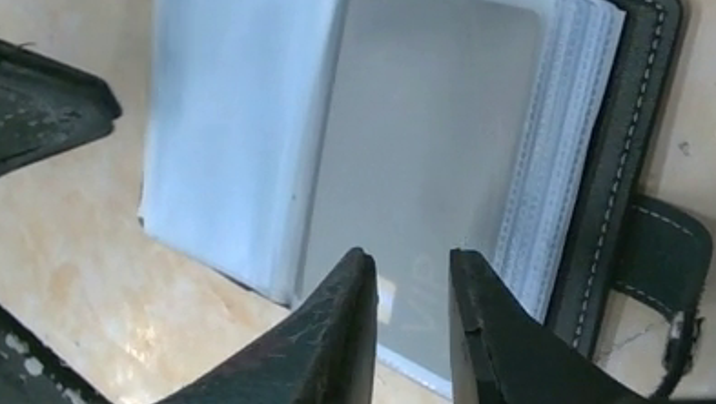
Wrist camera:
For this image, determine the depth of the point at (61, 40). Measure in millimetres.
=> Looks like 296 millimetres.
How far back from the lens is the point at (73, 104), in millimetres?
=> Estimated at 211 millimetres.
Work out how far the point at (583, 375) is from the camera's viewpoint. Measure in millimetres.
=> I'd estimate 85 millimetres.
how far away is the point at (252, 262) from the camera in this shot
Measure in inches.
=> 9 inches, roughly.
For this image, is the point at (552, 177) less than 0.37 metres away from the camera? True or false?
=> true
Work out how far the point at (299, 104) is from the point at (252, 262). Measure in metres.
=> Around 0.05 metres.
